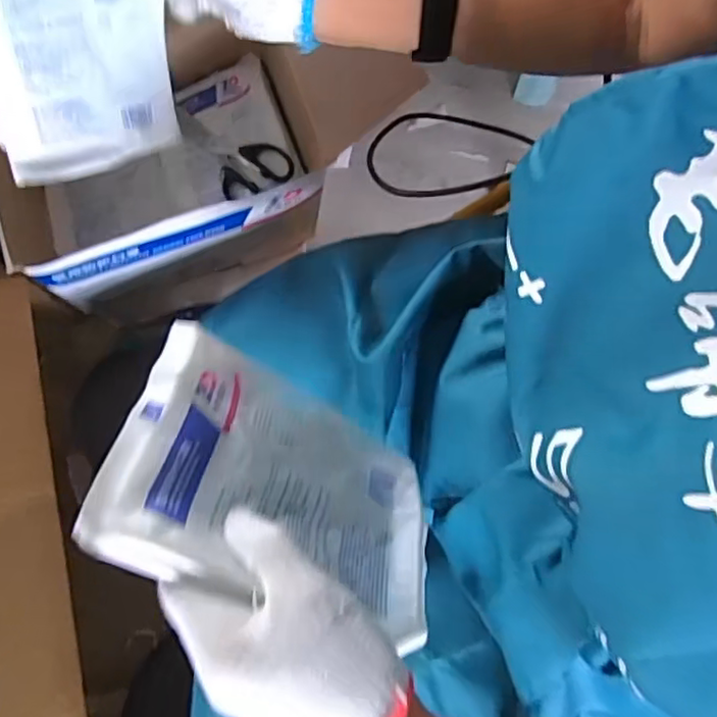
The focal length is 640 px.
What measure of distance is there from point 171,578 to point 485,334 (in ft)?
0.790

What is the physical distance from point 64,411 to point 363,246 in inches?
23.69

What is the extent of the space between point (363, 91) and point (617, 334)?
323mm

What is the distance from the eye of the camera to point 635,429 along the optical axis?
26.0 centimetres

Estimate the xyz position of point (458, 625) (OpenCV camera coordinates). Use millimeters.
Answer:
(63, 177, 478)

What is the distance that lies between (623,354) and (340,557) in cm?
18.6

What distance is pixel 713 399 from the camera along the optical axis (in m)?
0.233

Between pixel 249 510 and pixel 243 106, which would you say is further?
pixel 243 106

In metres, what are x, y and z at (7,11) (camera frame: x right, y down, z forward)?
(-0.232, -0.229, 0.365)

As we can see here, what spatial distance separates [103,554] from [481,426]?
0.766ft

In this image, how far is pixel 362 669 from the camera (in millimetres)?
291

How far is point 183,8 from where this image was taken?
1.379ft

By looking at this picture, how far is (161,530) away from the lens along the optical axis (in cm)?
30.9

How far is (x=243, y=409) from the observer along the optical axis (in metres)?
0.363

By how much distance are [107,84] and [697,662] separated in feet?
1.486

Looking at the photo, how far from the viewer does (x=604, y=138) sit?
9.52 inches

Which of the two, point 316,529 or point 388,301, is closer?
point 316,529

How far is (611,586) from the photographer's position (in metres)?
0.270

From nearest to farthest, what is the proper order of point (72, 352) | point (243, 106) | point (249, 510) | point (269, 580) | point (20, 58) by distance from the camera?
point (269, 580)
point (249, 510)
point (20, 58)
point (243, 106)
point (72, 352)

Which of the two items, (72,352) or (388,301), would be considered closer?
(388,301)

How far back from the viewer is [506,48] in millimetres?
389

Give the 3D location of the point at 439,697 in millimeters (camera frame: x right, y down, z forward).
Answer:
(47, 216, 462)

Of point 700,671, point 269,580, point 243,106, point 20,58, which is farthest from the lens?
point 243,106
